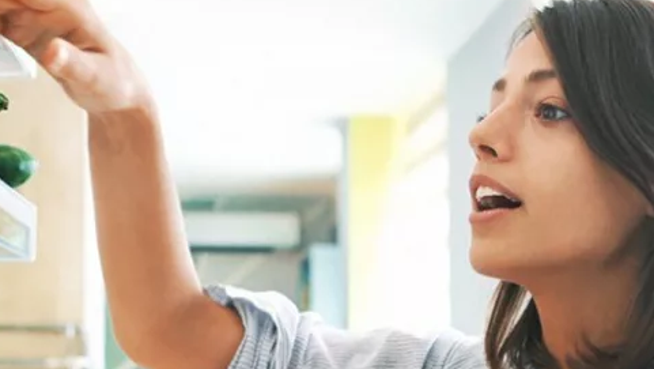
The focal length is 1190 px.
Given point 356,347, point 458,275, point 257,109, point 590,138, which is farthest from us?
point 257,109

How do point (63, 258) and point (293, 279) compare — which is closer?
point (63, 258)

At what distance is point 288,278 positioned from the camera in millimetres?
7543

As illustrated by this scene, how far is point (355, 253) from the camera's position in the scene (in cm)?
531

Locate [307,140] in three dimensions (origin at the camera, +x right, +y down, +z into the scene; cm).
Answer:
(-9, -21, 579)

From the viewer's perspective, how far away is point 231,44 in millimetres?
3906

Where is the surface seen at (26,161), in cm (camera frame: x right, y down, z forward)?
(-23, -2, 90)

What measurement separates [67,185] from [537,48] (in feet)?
7.97

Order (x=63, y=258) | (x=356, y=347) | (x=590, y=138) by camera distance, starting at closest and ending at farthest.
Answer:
(x=590, y=138), (x=356, y=347), (x=63, y=258)

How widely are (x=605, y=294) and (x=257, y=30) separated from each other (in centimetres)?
288

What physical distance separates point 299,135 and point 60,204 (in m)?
2.52

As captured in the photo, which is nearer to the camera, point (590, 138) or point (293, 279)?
point (590, 138)

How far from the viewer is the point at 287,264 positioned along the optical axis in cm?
759

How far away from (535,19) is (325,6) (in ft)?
8.31

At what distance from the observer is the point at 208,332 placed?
107 cm

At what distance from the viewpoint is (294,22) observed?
12.0 ft

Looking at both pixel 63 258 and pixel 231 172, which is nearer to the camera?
pixel 63 258

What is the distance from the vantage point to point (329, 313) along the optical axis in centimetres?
647

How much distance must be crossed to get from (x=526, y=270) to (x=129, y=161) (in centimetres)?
33

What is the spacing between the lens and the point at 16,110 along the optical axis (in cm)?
326

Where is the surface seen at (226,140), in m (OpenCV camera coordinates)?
(-0.49, -0.21, 5.77)

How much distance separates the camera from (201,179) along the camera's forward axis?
6972mm

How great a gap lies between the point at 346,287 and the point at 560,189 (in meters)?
4.54
